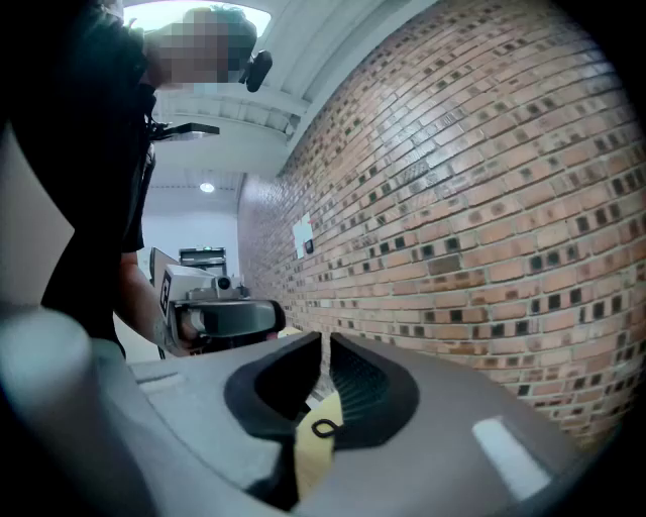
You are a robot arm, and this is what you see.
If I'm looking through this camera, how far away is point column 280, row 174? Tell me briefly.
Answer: Maybe 1.59 meters.
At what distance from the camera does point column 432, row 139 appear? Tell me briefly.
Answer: That's 0.42 meters.
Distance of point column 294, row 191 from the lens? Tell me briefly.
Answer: About 1.32 meters from the camera.
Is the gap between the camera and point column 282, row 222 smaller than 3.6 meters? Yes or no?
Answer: yes
